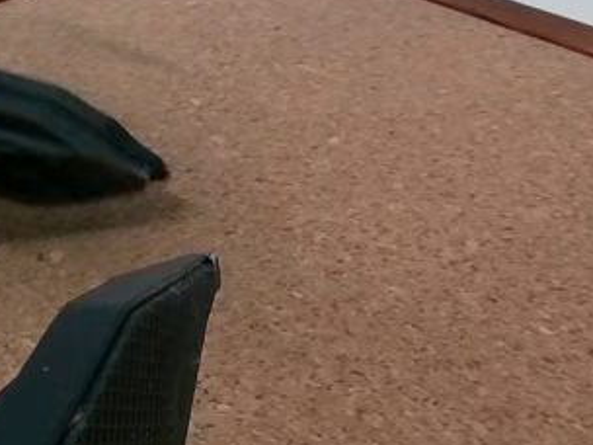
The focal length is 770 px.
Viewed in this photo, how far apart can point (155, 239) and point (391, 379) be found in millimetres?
79

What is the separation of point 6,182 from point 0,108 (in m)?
0.02

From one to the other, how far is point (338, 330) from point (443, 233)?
4.3 centimetres

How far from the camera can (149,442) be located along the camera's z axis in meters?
0.08

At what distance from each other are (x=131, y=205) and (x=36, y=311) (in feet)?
0.14

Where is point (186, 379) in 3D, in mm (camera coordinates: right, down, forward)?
(-12, 18, 92)

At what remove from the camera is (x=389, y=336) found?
178 mm

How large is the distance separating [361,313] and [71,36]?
0.19 metres

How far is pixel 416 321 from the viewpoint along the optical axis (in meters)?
0.18

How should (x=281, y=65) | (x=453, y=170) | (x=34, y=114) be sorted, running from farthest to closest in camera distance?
1. (x=281, y=65)
2. (x=453, y=170)
3. (x=34, y=114)

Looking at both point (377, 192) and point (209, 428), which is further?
point (377, 192)

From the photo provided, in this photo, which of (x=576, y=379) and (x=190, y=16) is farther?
(x=190, y=16)

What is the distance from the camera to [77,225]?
22.0 cm

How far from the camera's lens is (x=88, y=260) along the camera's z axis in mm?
209

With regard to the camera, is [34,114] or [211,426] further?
[34,114]

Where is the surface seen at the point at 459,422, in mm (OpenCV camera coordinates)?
(34, 42, 158)

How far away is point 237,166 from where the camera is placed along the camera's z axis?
0.767 feet

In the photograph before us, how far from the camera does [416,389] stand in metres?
0.17

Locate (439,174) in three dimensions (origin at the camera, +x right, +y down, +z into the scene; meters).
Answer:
(0.042, -0.014, 0.222)

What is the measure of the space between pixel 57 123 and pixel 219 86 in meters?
0.08

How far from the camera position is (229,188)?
0.741 feet

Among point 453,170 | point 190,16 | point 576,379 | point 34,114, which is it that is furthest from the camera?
point 190,16

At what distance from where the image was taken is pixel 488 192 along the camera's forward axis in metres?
0.21
